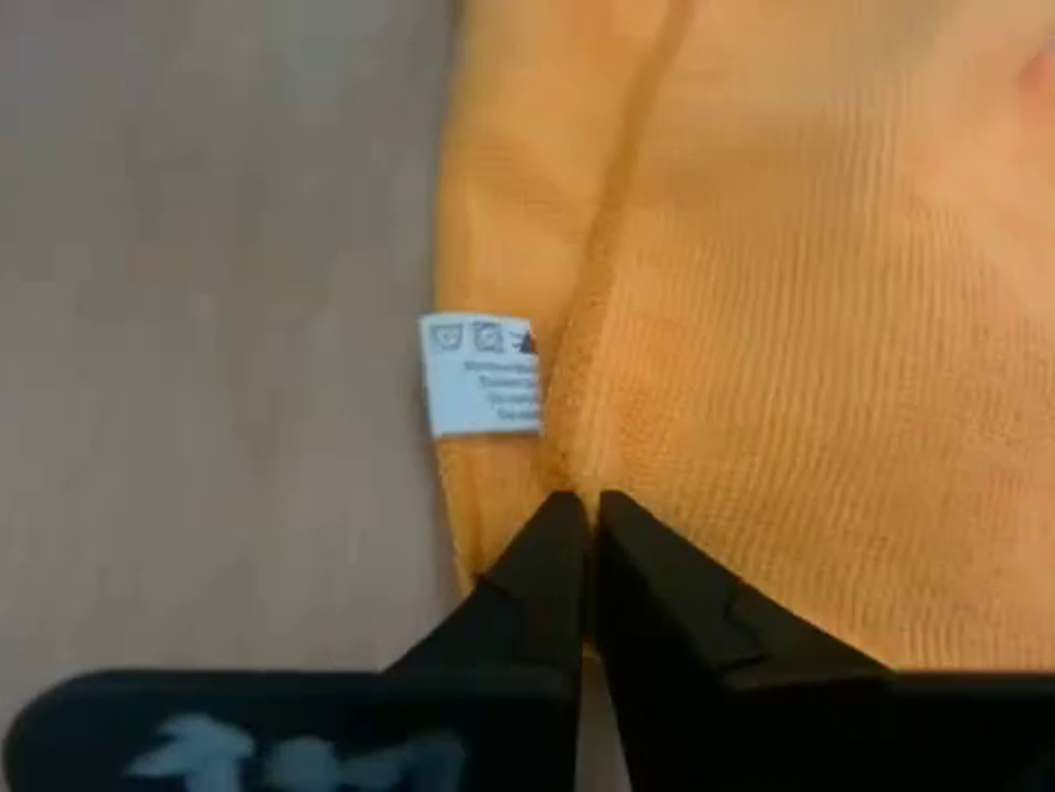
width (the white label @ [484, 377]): 0.020 m
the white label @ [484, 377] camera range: 0.116 m
